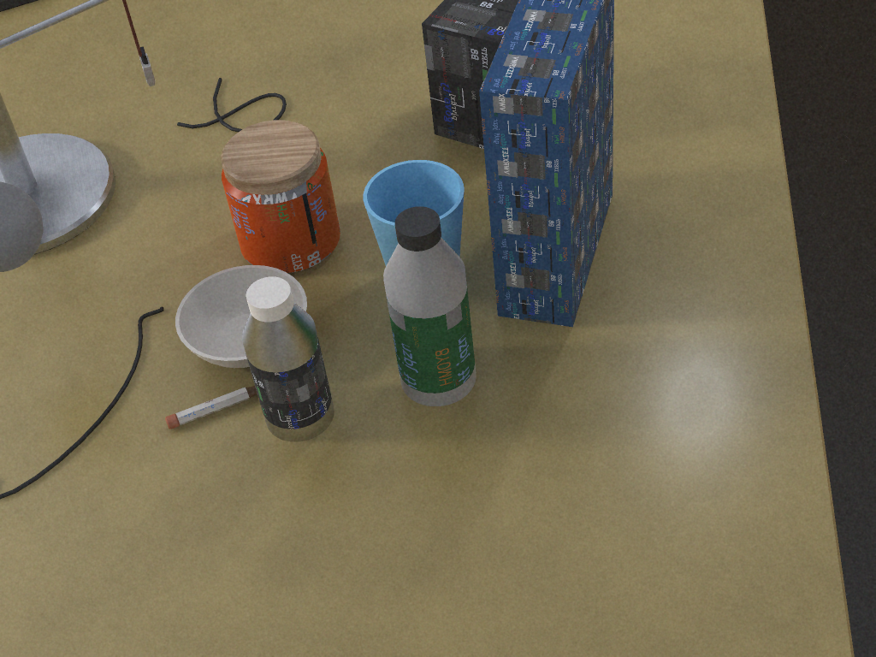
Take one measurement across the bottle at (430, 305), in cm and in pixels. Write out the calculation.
Physical size: about 5.6 cm
Endpoints: (388, 310), (468, 301)
Size in the image = sqrt((468 - 388)^2 + (310 - 301)^2) = 81 px
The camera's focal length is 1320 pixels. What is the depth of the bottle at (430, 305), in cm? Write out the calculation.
Depth = focal length * physical size / size in the image = 1320 * 5.6 / 81 = 91.3 cm
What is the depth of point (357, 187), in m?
1.148
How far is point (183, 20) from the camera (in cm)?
135.5
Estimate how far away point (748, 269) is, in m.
1.037
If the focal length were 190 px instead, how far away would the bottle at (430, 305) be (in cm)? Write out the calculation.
Depth = focal length * physical size / size in the image = 190 * 5.6 / 81 = 13.1 cm
